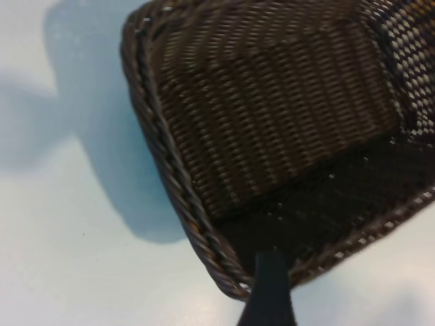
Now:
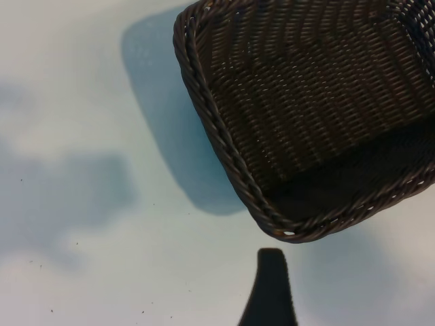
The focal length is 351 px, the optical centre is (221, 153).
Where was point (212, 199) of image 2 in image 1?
[156, 227]
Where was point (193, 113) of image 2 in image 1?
[135, 124]
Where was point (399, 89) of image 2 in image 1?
[359, 104]
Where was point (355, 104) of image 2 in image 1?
[315, 118]
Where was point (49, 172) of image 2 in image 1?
out of view
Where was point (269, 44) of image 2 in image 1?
[229, 45]
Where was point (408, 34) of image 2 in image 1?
[374, 42]
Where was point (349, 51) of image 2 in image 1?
[312, 57]
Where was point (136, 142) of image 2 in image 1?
[62, 160]
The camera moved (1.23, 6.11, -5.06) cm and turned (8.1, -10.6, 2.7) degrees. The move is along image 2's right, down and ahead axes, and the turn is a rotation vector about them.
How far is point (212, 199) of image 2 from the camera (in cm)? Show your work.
Same point in image 1: (156, 227)
Lens distortion: small
Without the rotation = (156, 227) rotated by (-8.1, 10.6, -2.7) degrees = (225, 281)
Parallax in y = 281 - 199 = 82 px
Pixels from centre = 281 - 153 = 128 px
Depth = (focal length * move down - pixels from centre * move ahead) / parallax = (351 * 6.11 - 128 * (-5.06)) / 82 = (2144.61 - (-647.68)) / 82 = 2792.29 / 82 = 34.1 cm
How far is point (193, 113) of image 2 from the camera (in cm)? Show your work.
Same point in image 1: (135, 124)
Lens distortion: small
Without the rotation = (135, 124) rotated by (-8.1, 10.6, -2.7) degrees = (202, 176)
Parallax in y = 176 - 113 = 63 px
Pixels from centre = 176 - 153 = 23 px
Depth = (focal length * move down - pixels from centre * move ahead) / parallax = (351 * 6.11 - 23 * (-5.06)) / 63 = (2144.61 - (-116.38)) / 63 = 2260.99 / 63 = 35.9 cm
